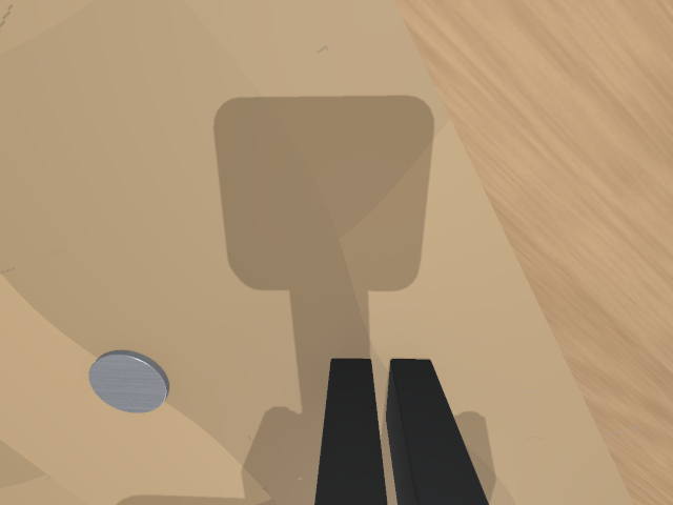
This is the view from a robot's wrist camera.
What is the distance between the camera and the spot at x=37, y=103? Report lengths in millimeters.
67 mm
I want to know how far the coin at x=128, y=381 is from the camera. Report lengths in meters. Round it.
0.09 m
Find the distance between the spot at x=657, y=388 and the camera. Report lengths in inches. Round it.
4 in
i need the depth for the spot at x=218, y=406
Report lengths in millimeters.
97 mm
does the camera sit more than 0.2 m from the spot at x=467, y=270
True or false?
False
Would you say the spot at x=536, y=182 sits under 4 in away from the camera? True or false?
True
